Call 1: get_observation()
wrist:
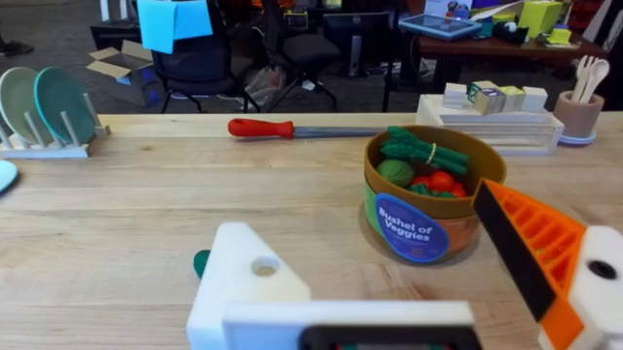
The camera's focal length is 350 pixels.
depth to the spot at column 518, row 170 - 511mm
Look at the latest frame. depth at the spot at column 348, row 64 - 3205mm
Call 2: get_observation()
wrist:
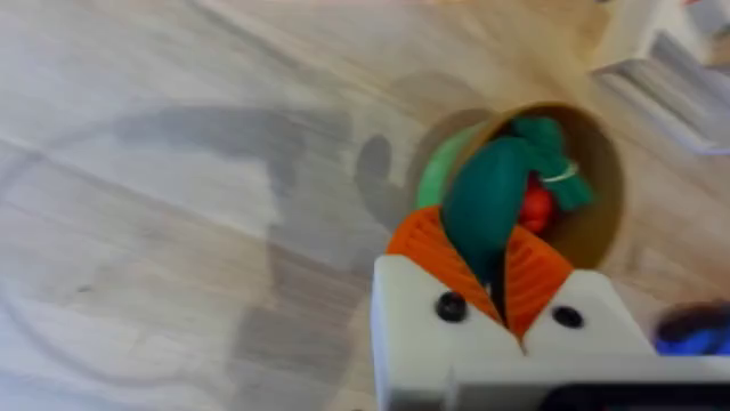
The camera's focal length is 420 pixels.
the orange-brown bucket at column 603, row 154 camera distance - 300mm
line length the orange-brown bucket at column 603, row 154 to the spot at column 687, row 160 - 233mm
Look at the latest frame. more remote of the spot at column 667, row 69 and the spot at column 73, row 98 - the spot at column 667, row 69
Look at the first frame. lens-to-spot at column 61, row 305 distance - 335mm
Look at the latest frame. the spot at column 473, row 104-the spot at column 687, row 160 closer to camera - the spot at column 473, row 104
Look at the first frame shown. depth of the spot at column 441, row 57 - 1434mm
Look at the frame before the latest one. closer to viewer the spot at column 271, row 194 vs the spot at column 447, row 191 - the spot at column 447, row 191
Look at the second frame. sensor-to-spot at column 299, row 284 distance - 333mm
